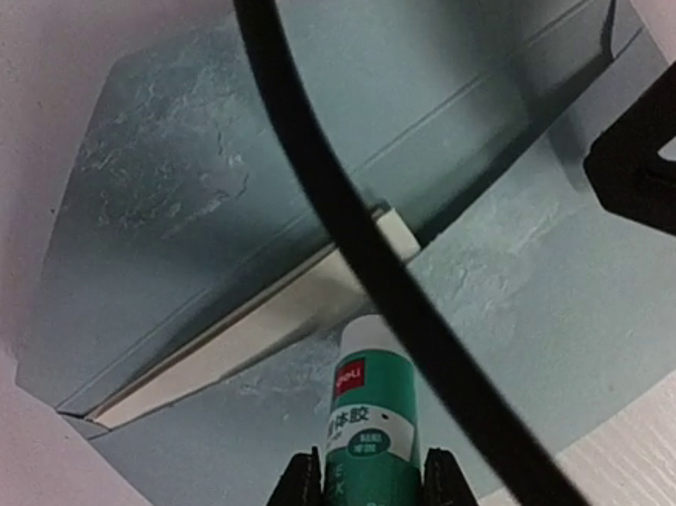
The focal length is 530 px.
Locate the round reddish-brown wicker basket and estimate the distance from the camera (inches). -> The camera can't see the round reddish-brown wicker basket from here.
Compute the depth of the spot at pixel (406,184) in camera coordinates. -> It's about 5 in away.
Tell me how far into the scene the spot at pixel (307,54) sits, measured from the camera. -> About 5 in from the camera.
